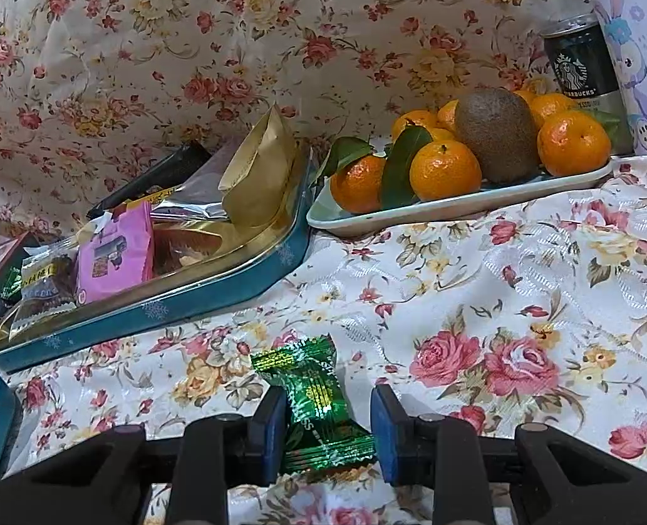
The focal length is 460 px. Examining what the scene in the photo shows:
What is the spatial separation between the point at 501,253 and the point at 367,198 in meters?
0.109

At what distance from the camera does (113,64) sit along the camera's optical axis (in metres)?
0.344

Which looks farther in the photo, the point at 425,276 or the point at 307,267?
the point at 307,267

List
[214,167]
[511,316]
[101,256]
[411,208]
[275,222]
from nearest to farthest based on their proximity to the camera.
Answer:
[511,316]
[411,208]
[275,222]
[101,256]
[214,167]

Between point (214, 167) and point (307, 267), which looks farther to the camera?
point (214, 167)

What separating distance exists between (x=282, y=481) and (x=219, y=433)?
0.232 ft

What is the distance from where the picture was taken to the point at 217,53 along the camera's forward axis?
1.130 ft

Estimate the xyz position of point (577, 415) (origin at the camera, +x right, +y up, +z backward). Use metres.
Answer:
(0.081, -0.048, -0.127)

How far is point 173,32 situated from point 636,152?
1.128 feet

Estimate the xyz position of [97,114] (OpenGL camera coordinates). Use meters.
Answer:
(-0.208, 0.138, -0.381)

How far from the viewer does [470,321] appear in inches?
6.99

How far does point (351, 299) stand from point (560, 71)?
0.212 meters

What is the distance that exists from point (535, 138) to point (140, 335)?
0.888 feet

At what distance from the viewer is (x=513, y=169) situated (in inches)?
9.86

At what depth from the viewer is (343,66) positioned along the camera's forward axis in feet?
1.128

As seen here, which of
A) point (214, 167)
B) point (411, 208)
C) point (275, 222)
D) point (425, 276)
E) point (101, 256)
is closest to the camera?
point (425, 276)

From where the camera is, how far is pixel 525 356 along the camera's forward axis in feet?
0.509

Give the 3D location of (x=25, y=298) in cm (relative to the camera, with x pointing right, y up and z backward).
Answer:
(-21.9, -2.4, -29.2)

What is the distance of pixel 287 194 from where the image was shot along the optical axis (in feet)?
0.973

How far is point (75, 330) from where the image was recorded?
11.20 inches

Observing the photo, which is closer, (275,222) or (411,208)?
(411,208)

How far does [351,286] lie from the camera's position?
23.4cm

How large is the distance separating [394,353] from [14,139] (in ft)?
1.436
